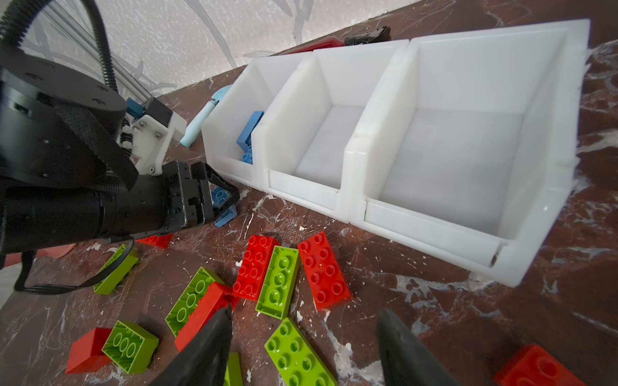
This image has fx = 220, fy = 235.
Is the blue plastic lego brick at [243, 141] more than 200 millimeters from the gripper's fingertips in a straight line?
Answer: yes
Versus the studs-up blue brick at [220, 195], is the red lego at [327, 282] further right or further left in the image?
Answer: right
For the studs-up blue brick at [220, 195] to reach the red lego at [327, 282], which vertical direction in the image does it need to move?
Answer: down
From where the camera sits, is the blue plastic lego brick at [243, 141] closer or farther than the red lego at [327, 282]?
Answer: farther
